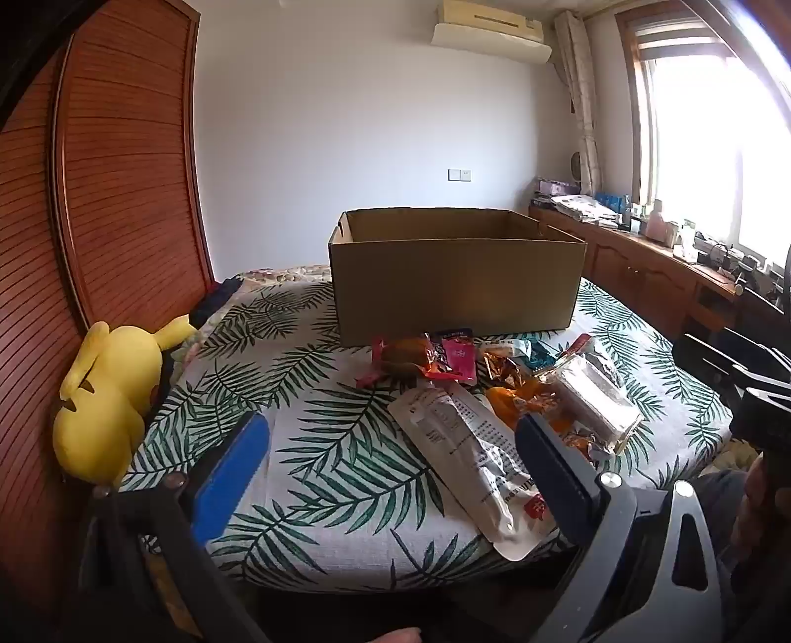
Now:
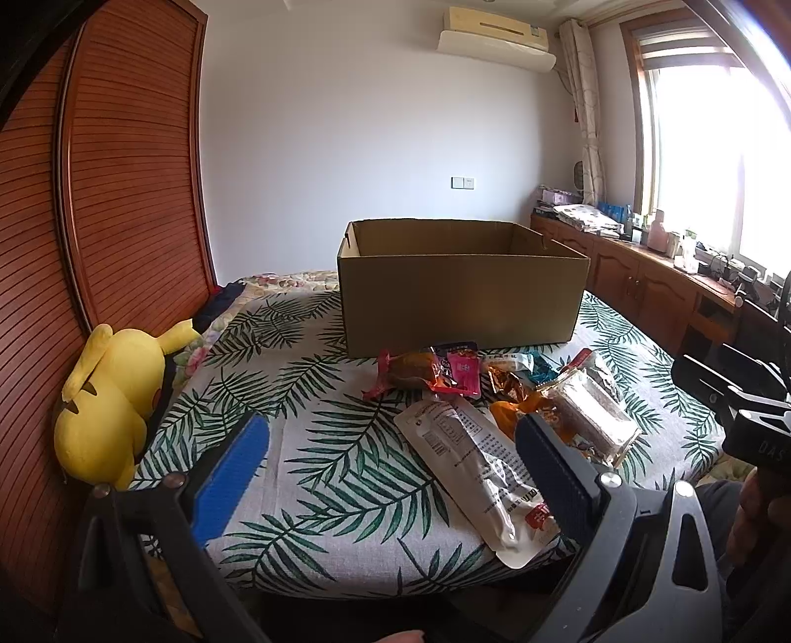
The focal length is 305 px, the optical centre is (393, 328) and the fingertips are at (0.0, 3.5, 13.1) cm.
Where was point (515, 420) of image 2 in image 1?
[513, 408]
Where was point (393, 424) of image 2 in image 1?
[387, 412]
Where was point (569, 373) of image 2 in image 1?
[568, 358]
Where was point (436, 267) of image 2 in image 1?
[429, 252]
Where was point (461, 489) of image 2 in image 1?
[457, 478]
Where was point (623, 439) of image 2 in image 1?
[625, 426]
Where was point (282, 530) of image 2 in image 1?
[272, 521]
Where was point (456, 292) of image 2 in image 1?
[450, 277]
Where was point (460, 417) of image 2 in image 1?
[455, 403]
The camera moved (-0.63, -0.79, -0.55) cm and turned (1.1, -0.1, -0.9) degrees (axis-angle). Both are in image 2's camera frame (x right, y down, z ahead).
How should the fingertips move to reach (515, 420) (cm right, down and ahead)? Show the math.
Match in image 1: (513, 408)
Lens distortion: small
Without the rotation = (513, 408) rotated by (-1.1, 0.1, 0.9) degrees = (513, 416)
Disparity in y = 416 - 420 = -4 px, too small to triangulate
Depth ≈ 23.4 cm
Right of the camera ≈ 10.3 cm
Down from the camera ≈ 7.8 cm
Offset = (right, down, depth) - fingertips = (10.3, 7.8, 23.4) - (0.0, 3.5, 13.1) = (10.3, 4.3, 10.3) cm
Between the fingers? no
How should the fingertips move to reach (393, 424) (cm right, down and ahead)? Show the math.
Match in image 1: (387, 412)
Lens distortion: small
Without the rotation = (387, 412) rotated by (-1.1, 0.1, 0.9) degrees = (386, 418)
Disparity in x = 386 - 393 = -7 px, too small to triangulate
Depth ≈ 26.4 cm
Right of the camera ≈ 0.0 cm
Down from the camera ≈ 8.6 cm
Offset = (right, down, depth) - fingertips = (0.0, 8.6, 26.4) - (0.0, 3.5, 13.1) = (0.0, 5.1, 13.3) cm
Between the fingers? no
